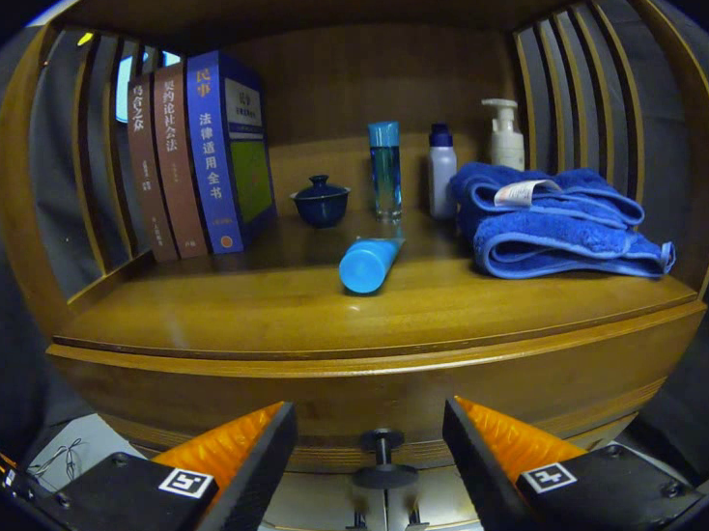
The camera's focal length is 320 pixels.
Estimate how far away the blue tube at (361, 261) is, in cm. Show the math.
Real span ~ 3.0 cm
Endpoints: (344, 253), (388, 273)
Apparent span = sqrt((388 - 344)**2 + (273 - 253)**2) = 48 px
Distance from the camera = focal length * real span / apparent span = 320 * 3.0 / 48 = 20.0 cm
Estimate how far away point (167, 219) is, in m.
0.301
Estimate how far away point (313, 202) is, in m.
0.344
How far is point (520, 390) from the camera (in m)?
0.143
